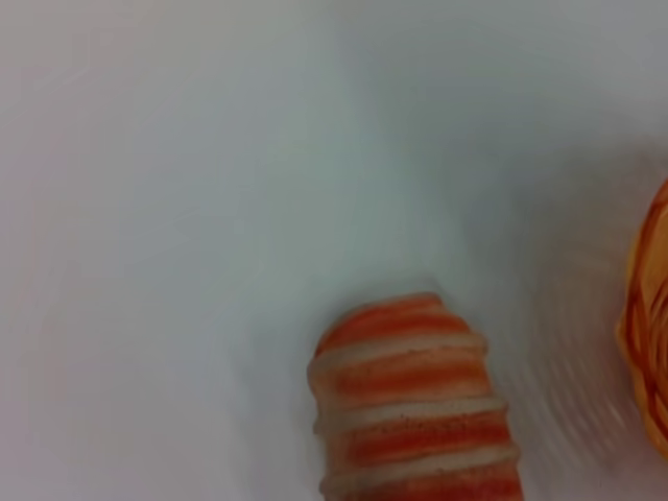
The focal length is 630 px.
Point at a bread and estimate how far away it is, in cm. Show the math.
Location: (412, 402)
Edges: (317, 415), (496, 394)
Apparent size = √((496 - 317)² + (415 - 394)²) = 180 px
Actual size ≈ 5.7 cm
Depth = focal length × actual size / apparent size = 630 × 5.7 / 180 = 19.9 cm
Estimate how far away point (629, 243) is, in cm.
26.2
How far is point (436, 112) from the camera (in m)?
0.273
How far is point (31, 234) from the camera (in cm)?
22.8
